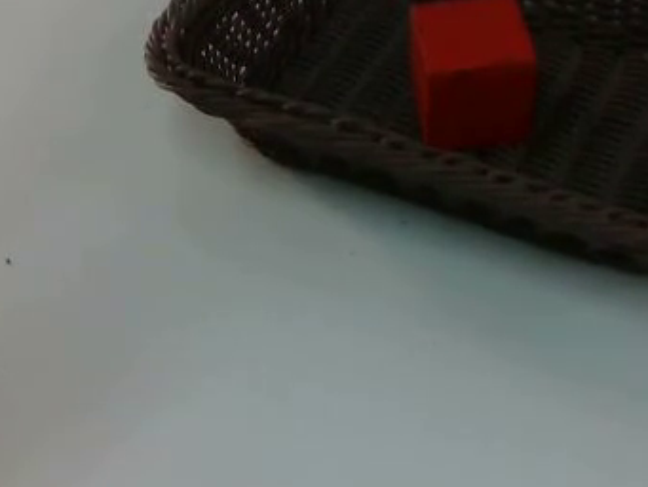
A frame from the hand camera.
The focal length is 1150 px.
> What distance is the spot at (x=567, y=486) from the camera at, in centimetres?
The spot at (x=567, y=486) appears at a camera distance of 43.1 cm.
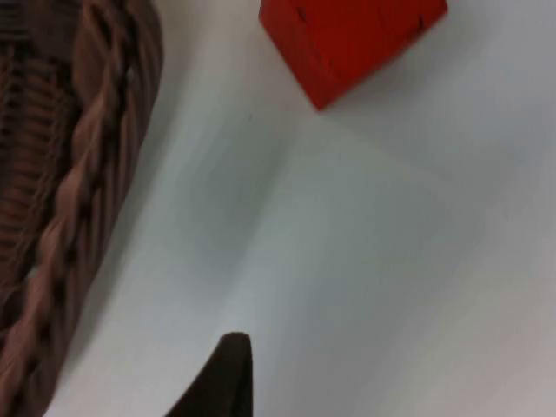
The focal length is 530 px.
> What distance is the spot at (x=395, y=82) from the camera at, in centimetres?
The spot at (x=395, y=82) appears at a camera distance of 23.5 cm.
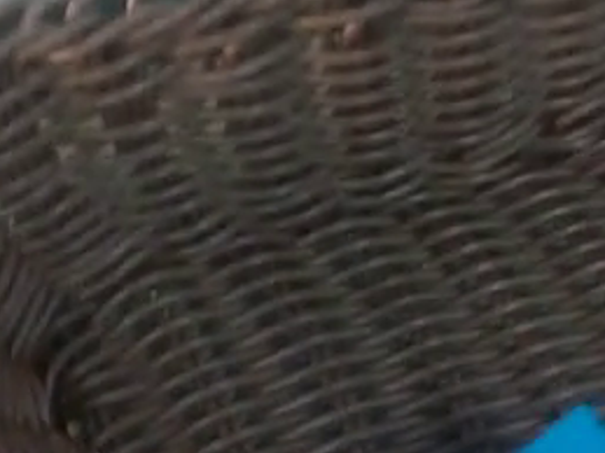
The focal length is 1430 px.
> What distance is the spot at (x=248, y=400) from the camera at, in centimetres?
The spot at (x=248, y=400) appears at a camera distance of 29.5 cm.
